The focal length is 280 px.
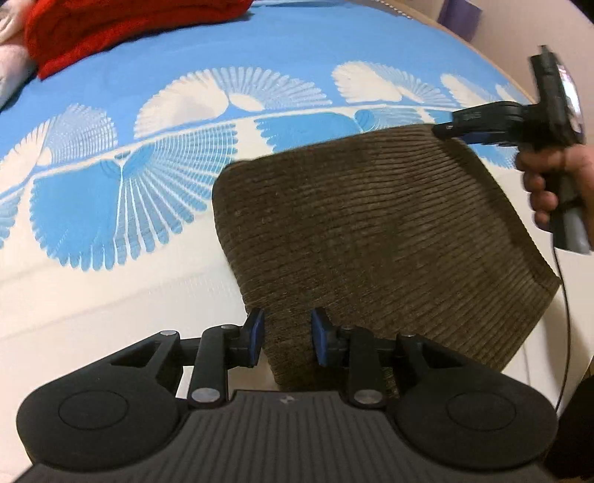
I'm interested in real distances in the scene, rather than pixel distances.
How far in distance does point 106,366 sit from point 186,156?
0.865 feet

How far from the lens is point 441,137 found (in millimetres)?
235

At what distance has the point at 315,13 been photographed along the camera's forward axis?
23.52 inches

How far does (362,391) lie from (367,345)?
1.23 inches

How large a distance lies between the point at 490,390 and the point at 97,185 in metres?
0.353

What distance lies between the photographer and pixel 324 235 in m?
0.187

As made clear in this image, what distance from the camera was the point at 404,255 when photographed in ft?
0.627

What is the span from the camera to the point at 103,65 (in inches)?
14.75

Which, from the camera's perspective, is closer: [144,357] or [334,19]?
[144,357]

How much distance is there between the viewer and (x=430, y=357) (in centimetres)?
8.4

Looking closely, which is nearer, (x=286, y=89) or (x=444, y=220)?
(x=444, y=220)

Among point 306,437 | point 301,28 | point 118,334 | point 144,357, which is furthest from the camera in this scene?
point 301,28

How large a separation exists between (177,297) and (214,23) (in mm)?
662

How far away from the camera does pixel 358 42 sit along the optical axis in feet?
1.668

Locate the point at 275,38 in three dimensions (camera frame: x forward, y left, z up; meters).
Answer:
(0.461, 0.027, 0.439)

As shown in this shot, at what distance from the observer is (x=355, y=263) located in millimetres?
183

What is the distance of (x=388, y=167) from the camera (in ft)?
0.740

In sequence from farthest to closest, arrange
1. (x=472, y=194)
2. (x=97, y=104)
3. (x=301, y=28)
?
(x=301, y=28)
(x=97, y=104)
(x=472, y=194)

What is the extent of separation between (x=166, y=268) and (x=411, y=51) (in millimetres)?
772

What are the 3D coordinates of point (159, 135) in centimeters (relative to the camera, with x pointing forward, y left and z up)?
(29.4, 15.9, 13.6)

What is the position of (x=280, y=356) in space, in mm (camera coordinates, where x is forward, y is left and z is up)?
(152, 5, -65)

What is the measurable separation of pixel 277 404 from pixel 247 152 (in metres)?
0.278
